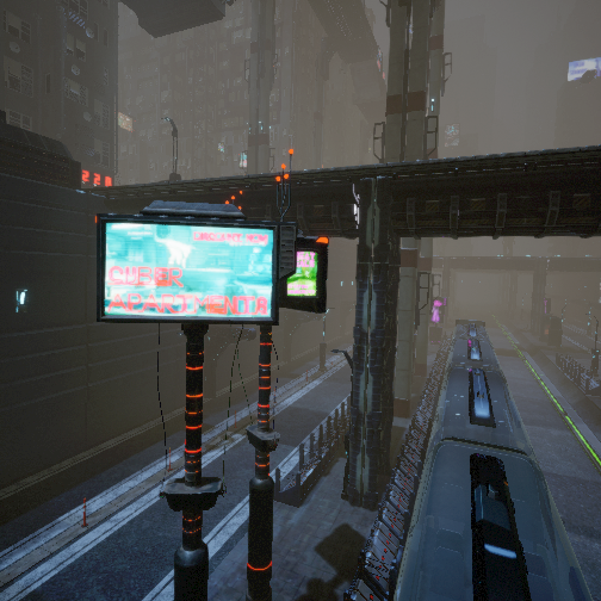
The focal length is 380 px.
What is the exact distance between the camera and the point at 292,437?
20.1 metres

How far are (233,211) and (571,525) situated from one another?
60.4 feet

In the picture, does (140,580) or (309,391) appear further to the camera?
(309,391)

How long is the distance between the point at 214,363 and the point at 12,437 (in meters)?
11.9

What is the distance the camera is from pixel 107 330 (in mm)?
18510

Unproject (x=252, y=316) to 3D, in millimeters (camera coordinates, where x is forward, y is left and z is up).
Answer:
(5674, 719, -237)

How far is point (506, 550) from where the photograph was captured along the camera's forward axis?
4.97 m

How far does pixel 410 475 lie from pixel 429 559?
671 centimetres

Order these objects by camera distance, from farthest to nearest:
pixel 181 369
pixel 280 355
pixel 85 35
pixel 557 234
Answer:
pixel 280 355
pixel 85 35
pixel 181 369
pixel 557 234

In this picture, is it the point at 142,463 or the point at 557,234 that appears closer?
the point at 557,234

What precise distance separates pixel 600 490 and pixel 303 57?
67087mm

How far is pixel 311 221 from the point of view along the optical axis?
46.9ft

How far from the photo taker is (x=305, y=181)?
14601 millimetres

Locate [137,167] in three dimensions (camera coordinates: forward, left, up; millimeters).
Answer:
(67592, 29050, 23742)

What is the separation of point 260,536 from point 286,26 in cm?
6667

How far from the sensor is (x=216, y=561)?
1145 centimetres

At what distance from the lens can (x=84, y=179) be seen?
94.1 feet

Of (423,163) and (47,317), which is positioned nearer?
(423,163)

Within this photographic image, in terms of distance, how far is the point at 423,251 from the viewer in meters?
32.1

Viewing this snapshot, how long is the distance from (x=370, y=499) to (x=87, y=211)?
17.0 metres

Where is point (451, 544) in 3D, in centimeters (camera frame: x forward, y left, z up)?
(679, -265, -429)

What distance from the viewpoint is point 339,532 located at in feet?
42.3

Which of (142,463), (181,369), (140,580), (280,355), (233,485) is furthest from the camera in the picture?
(280,355)
